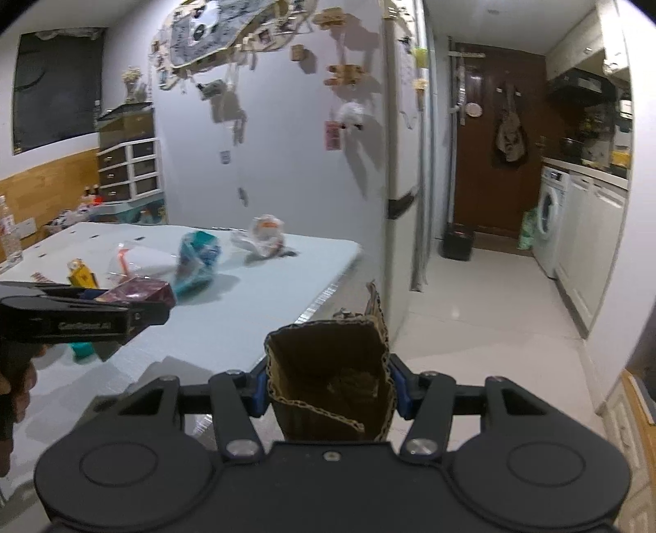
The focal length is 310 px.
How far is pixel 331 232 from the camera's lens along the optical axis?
3.699 feet

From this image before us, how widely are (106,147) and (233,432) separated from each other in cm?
174.2

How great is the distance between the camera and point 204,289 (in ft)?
1.246

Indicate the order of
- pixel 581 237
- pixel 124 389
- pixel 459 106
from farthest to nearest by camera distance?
1. pixel 459 106
2. pixel 581 237
3. pixel 124 389

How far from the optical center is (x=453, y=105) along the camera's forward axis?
2238 millimetres

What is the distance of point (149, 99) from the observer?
1.153 m

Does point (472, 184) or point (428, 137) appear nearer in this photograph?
point (428, 137)

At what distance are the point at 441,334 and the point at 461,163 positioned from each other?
1.931 m

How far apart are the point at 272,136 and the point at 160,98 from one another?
0.755 m

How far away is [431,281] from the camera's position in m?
2.024

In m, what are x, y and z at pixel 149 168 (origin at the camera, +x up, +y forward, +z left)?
(0.591, 1.252, 0.944)

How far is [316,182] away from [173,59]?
989 mm

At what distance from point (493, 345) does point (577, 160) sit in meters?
1.832

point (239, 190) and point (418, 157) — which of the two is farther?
point (418, 157)

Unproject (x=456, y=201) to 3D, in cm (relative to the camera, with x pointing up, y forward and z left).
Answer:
(83.7, 279.8, -120.1)

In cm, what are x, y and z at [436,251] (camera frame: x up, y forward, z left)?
(28.7, 249.5, -85.9)

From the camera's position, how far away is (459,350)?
1.375 m

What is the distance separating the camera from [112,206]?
1147 mm

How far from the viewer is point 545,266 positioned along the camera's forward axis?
80.97 inches

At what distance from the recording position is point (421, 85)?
1.123 m

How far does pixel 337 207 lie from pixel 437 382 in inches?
40.49

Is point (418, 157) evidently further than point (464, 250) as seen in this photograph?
No

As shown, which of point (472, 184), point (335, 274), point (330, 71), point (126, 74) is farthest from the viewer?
point (472, 184)
